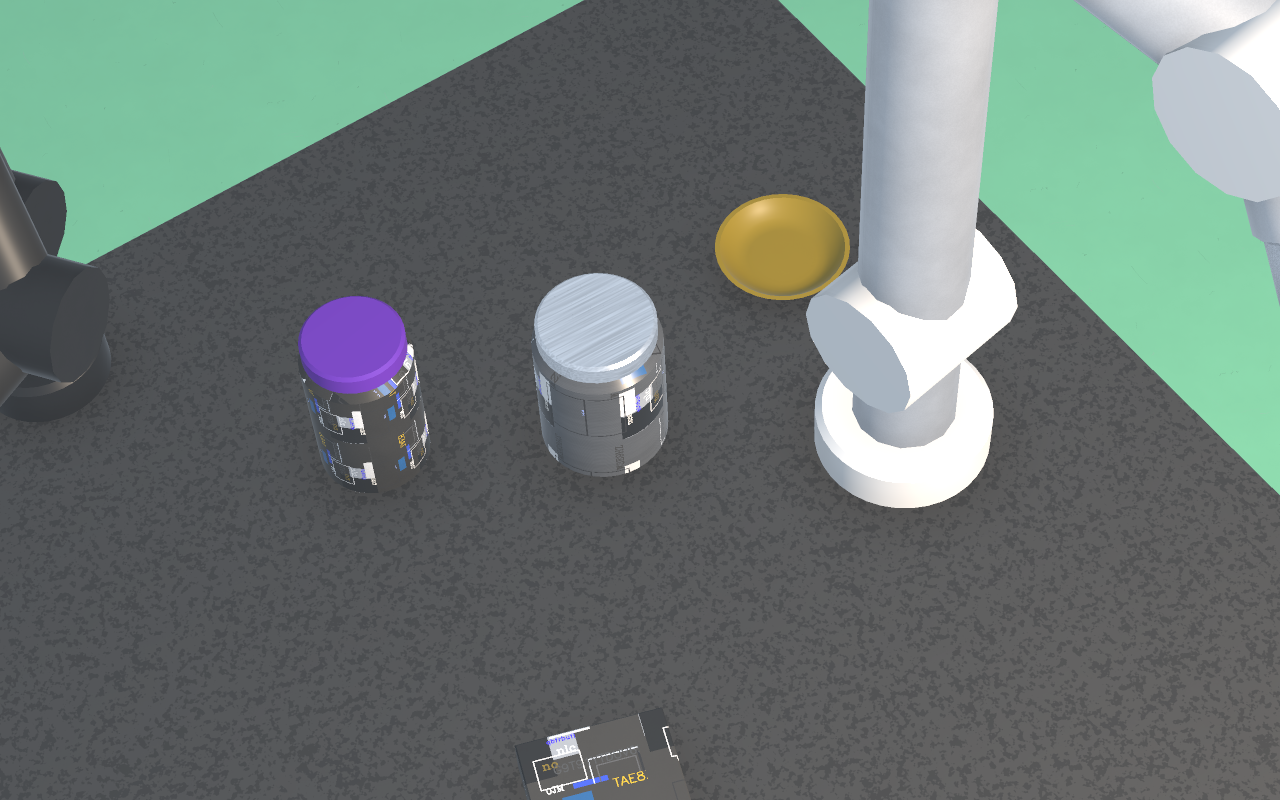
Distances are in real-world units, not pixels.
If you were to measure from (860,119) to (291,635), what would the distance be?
0.52 metres

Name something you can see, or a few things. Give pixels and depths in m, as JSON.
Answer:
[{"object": "jar", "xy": [363, 394], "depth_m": 1.489}]

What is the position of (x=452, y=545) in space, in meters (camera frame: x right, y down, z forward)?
(-0.111, 0.086, 1.550)

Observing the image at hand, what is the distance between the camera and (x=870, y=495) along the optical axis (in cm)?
154.5

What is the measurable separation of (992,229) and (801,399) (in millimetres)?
181

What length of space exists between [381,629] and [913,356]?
35.0cm

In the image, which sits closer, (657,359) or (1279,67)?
(1279,67)

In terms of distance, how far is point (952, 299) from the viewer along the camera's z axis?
142.8 cm

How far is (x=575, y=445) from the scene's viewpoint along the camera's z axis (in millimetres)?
1544

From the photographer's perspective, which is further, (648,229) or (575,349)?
(648,229)

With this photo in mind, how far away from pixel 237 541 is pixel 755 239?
381mm

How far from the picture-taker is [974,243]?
1.45 m

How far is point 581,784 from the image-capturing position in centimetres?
142.6

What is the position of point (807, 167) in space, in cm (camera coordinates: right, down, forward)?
(10.9, -15.2, 170.5)

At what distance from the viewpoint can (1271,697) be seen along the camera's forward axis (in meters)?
1.47

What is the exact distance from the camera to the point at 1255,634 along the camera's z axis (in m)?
1.49

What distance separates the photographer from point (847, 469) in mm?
1538
